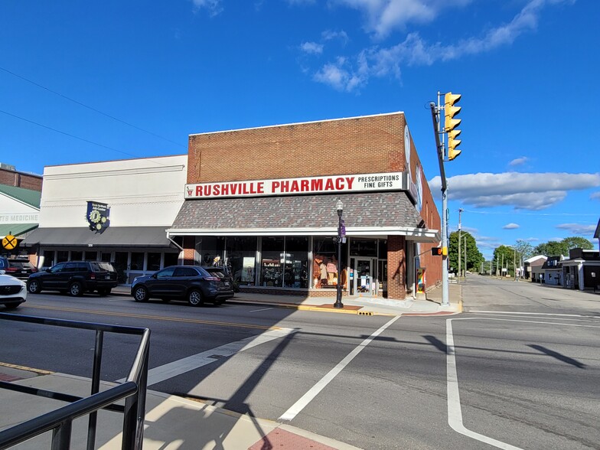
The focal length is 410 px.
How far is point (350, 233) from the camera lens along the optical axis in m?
20.6

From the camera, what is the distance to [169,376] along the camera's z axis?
6.57 meters

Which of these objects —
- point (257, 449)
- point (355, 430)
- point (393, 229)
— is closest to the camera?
point (257, 449)

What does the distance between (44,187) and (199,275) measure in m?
20.1

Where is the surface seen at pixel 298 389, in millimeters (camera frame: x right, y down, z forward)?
(-17, 2416, 6102)

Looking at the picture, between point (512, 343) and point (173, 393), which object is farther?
point (512, 343)

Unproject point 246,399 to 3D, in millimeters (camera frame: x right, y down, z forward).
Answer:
(-722, 2362, 5625)

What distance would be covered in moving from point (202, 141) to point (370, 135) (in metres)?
10.8

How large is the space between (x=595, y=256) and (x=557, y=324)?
44010mm

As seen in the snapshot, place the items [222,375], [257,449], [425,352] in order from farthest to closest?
1. [425,352]
2. [222,375]
3. [257,449]

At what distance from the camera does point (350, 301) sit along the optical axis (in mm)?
20266

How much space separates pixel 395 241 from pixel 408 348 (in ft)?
38.7

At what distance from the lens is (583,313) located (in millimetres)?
18766

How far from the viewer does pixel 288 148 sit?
24156mm

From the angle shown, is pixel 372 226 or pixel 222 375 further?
pixel 372 226

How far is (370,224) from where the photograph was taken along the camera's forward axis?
803 inches

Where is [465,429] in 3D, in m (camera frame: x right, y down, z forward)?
(1.90, 2.35, 4.75)

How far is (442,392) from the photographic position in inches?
240

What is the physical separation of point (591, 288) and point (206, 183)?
45.5 m

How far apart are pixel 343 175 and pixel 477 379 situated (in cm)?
1645

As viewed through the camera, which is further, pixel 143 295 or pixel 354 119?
pixel 354 119

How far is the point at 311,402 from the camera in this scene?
18.2 ft

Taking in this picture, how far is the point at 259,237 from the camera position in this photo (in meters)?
23.9
